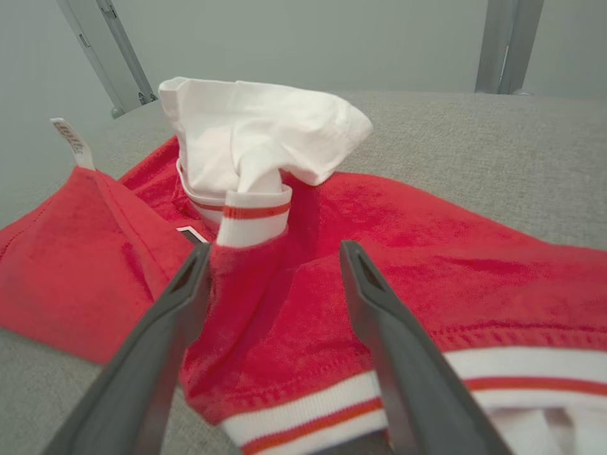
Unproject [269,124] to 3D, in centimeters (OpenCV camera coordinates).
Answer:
(-1.7, -5.3, 16.0)

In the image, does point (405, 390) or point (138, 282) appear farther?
point (138, 282)

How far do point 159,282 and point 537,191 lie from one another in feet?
0.665

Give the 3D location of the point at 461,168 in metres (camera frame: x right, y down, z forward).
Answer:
(0.099, -0.037, 0.209)

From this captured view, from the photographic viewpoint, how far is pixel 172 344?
0.070 m

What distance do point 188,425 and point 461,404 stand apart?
0.367 feet

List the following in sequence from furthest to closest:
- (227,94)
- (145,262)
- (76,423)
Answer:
(227,94) → (145,262) → (76,423)

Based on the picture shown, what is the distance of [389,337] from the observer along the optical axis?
0.076m

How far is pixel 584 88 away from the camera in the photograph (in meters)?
0.508

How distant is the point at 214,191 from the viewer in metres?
0.162

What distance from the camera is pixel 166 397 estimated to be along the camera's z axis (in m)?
0.066

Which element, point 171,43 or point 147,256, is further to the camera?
point 171,43

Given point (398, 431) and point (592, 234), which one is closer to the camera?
point (398, 431)

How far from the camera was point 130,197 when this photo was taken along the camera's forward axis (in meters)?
0.160

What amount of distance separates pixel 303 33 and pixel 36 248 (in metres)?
0.662

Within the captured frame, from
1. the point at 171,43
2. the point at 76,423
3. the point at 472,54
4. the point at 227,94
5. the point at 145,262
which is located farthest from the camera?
the point at 171,43

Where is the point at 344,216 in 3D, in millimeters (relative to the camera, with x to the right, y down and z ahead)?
(21, -6, 169)

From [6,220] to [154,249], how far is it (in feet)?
0.917

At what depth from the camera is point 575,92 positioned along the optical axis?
51.7cm

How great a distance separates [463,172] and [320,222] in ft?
0.338

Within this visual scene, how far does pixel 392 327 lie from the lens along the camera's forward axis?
0.253 ft

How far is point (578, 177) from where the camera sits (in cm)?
18.8
